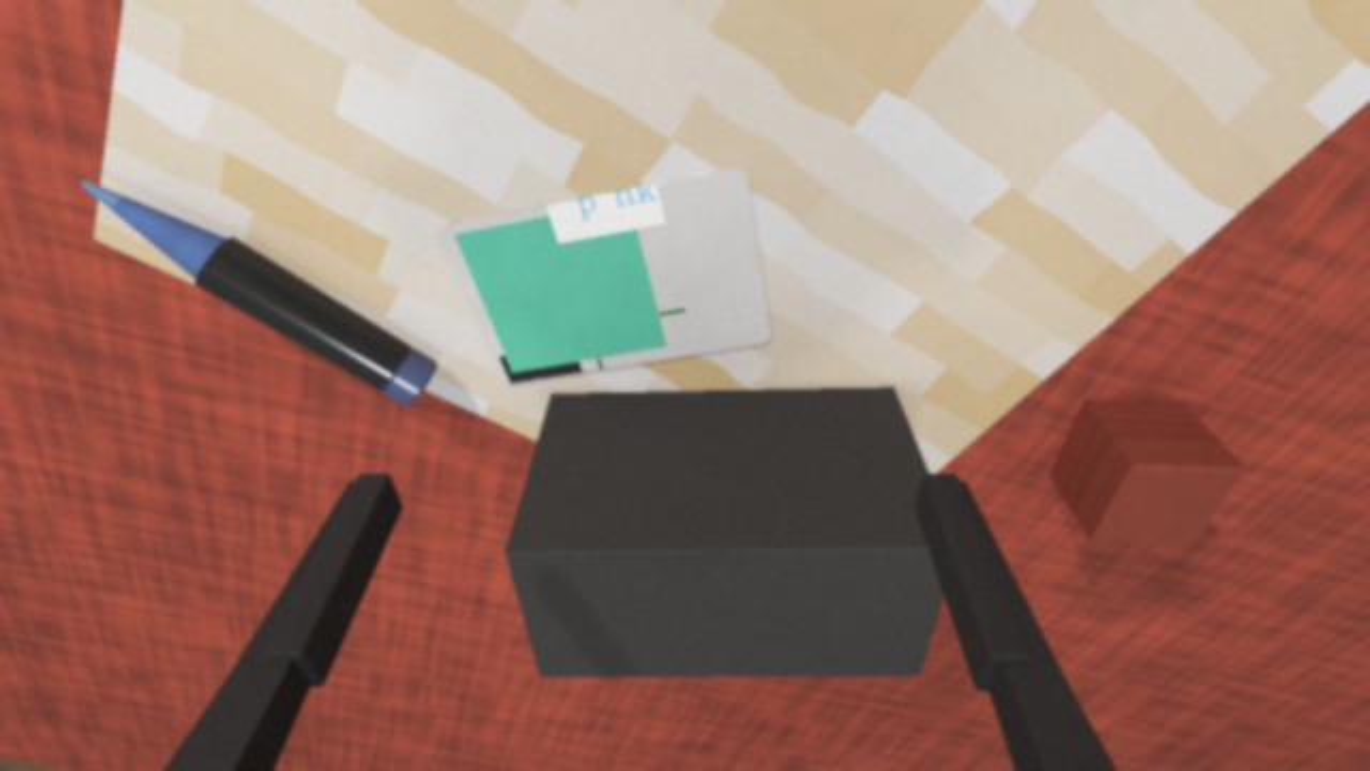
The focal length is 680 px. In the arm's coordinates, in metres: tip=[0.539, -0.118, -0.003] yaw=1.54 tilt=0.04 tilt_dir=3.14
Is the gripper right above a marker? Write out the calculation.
Marker: pixel (281, 300)
Spot straight below the gripper: (671, 271)
Offset right in the image ≈ -0.105 m
Offset up in the image ≈ -0.001 m
Image right, in the arm's axes = (cos(yaw), sin(yaw)) = (cos(1.54), sin(1.54)) = (0.031, 1.000)
Image up, in the arm's axes = (-sin(yaw), cos(yaw)) = (-1.000, 0.031)
Move = offset right * image right + offset up * image up = -0.105 * (0.031, 1.000) + (-0.001) * (-1.000, 0.031) = (-0.002, -0.105) m
Target = tip + move = (0.539, -0.118) + (-0.002, -0.105) = (0.537, -0.223) m
Distance to move = sqrt((-0.002)^2 + (-0.105)^2) = 0.105 m
Lined up (within 0.02 m)? 0.105 >= 0.02, so no
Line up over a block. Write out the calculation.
Block: pixel (1144, 472)
Spot straight below the gripper: (671, 271)
Offset right in the image ≈ 0.134 m
Offset up in the image ≈ -0.048 m
Image right, in the arm's axes = (cos(yaw), sin(yaw)) = (cos(1.54), sin(1.54)) = (0.031, 1.000)
Image up, in the arm's axes = (-sin(yaw), cos(yaw)) = (-1.000, 0.031)
Move = offset right * image right + offset up * image up = 0.134 * (0.031, 1.000) + (-0.048) * (-1.000, 0.031) = (0.052, 0.133) m
Target = tip + move = (0.539, -0.118) + (0.052, 0.133) = (0.591, 0.015) m
Distance to move = sqrt(0.052^2 + 0.133^2) = 0.143 m
Already lined up (within 0.02 m)? 0.143 >= 0.02, so no
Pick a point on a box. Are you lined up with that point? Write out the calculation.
Box: pixel (724, 536)
Spot straight below the gripper: (671, 271)
Offset right in the image ≈ 0.014 m
Offset up in the image ≈ -0.042 m
Image right, in the arm's axes = (cos(yaw), sin(yaw)) = (cos(1.54), sin(1.54)) = (0.031, 1.000)
Image up, in the arm's axes = (-sin(yaw), cos(yaw)) = (-1.000, 0.031)
Move = offset right * image right + offset up * image up = 0.014 * (0.031, 1.000) + (-0.042) * (-1.000, 0.031) = (0.042, 0.013) m
Target = tip + move = (0.539, -0.118) + (0.042, 0.013) = (0.581, -0.105) m
Distance to move = sqrt(0.042^2 + 0.013^2) = 0.044 m
Lined up (within 0.02 m)? 0.044 >= 0.02, so no
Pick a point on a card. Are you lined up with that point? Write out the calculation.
Card: pixel (613, 277)
Spot straight below the gripper: (671, 271)
Offset right in the image ≈ -0.017 m
Offset up in the image ≈ -0.002 m
Image right, in the arm's axes = (cos(yaw), sin(yaw)) = (cos(1.54), sin(1.54)) = (0.031, 1.000)
Image up, in the arm's axes = (-sin(yaw), cos(yaw)) = (-1.000, 0.031)
Move = offset right * image right + offset up * image up = -0.017 * (0.031, 1.000) + (-0.002) * (-1.000, 0.031) = (0.001, -0.017) m
Target = tip + move = (0.539, -0.118) + (0.001, -0.017) = (0.540, -0.135) m
Distance to move = sqrt(0.001^2 + (-0.017)^2) = 0.017 m
Lined up (within 0.02 m)? 0.017 < 0.02, so yes
